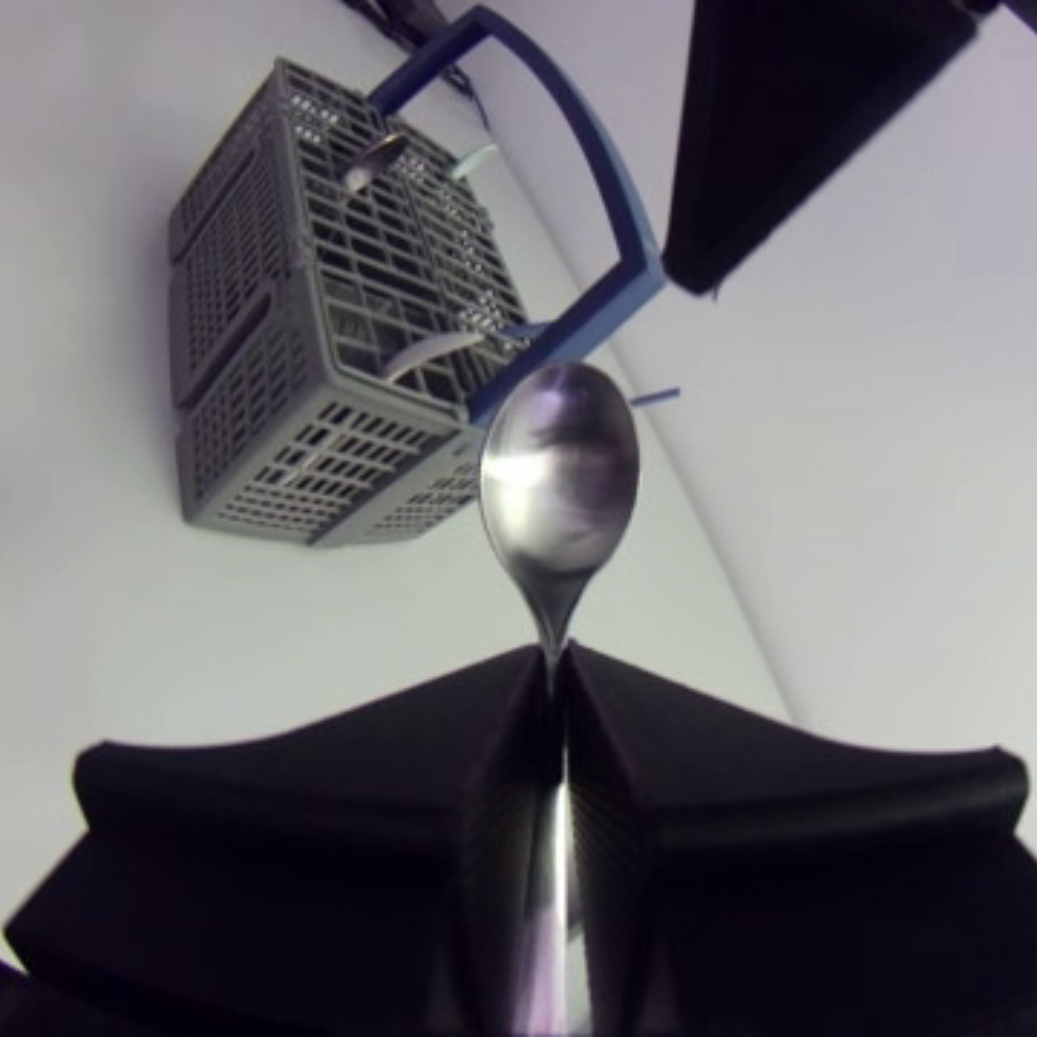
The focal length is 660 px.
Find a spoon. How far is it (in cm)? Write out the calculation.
Position in the image: (557, 488)
Edge pixels: (480, 463), (621, 541)
Size in the image = √((621 - 480)² + (541 - 463)²) = 161 px
True size ≈ 2.6 cm
Distance = focal length · true size / size in the image = 660 · 2.6 / 161 = 10.7 cm
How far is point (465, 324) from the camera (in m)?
0.275
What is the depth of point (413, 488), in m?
0.278
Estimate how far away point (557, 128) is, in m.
0.884
